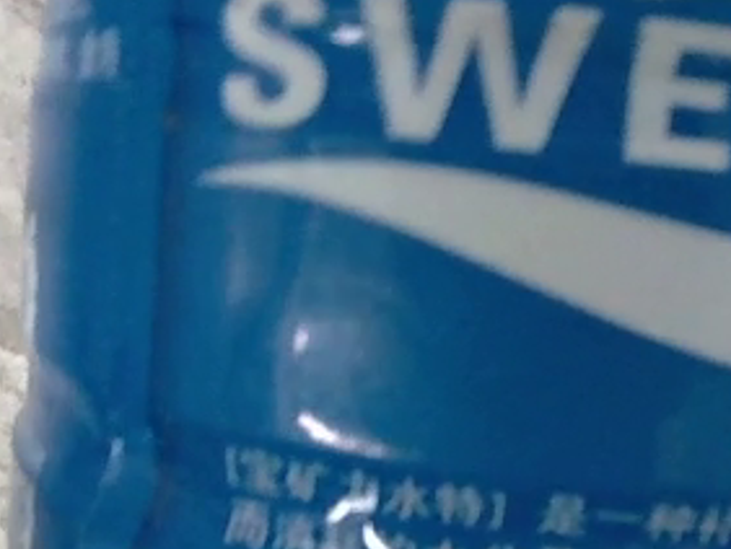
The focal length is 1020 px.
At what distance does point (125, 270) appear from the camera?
0.05m

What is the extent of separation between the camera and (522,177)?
4.3 centimetres

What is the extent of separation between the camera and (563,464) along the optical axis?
4.3cm

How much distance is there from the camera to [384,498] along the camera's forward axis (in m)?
0.04

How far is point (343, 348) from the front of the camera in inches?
1.76

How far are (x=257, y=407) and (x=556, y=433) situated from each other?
13 millimetres

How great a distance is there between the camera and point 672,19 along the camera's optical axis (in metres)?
0.04

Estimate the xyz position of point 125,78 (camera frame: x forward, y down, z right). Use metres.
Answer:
(0.050, -0.009, -0.011)

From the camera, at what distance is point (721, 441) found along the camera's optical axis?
4.3 cm

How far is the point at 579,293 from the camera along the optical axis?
0.04 metres

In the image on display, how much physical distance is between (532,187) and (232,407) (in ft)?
0.06

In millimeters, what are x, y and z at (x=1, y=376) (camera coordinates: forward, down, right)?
(117, 11, -40)

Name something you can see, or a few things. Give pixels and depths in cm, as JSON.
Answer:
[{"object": "Pocari Sweat bottle", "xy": [532, 268], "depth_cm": 4.3}]
